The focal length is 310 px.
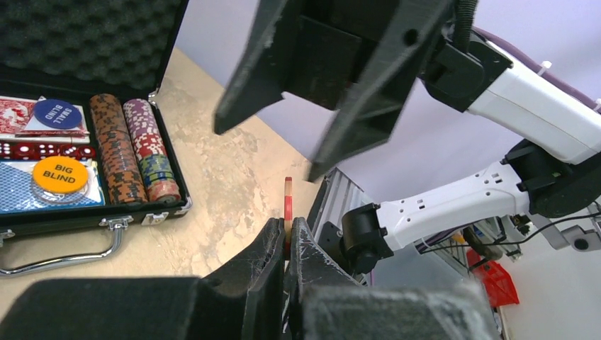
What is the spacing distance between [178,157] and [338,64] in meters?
0.390

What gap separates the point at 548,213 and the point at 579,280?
195.8cm

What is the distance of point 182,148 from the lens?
0.521m

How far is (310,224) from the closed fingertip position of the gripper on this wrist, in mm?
464

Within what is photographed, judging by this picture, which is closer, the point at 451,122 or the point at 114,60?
the point at 114,60

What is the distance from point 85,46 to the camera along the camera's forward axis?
39.9 cm

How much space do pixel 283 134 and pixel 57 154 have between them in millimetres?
477

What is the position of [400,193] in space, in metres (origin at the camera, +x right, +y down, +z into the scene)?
(0.244, 0.053, 0.775)

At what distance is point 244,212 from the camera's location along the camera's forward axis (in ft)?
1.709

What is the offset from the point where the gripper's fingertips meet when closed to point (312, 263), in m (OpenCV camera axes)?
(0.010, 0.001, -0.061)

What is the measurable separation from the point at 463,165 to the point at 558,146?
1.220 ft

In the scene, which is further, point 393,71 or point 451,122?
point 451,122

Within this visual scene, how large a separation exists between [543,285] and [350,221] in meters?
2.097

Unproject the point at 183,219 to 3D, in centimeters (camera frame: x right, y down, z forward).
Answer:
(-17.6, 6.7, 44.1)

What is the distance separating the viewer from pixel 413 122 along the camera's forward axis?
2.195ft

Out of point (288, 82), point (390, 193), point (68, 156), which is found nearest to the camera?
point (288, 82)

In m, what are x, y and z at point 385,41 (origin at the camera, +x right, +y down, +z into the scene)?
(0.038, -0.063, 0.144)

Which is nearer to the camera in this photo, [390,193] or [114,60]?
[114,60]

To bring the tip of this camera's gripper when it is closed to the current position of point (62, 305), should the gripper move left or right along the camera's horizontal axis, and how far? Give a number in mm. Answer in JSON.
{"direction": "left", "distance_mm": 18}

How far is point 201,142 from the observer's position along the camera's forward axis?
557 mm

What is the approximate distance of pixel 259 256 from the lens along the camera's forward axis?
9.3cm

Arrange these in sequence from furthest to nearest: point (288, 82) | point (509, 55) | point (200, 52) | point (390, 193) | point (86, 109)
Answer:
point (390, 193)
point (200, 52)
point (86, 109)
point (509, 55)
point (288, 82)

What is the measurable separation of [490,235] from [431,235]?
56.0 centimetres

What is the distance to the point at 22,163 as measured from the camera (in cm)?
32.7

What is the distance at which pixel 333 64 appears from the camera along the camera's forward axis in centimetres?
19.3

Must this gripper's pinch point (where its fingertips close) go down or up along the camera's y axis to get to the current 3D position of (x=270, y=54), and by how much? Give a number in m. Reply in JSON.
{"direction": "up", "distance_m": 0.090}

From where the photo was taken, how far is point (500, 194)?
1.297 feet
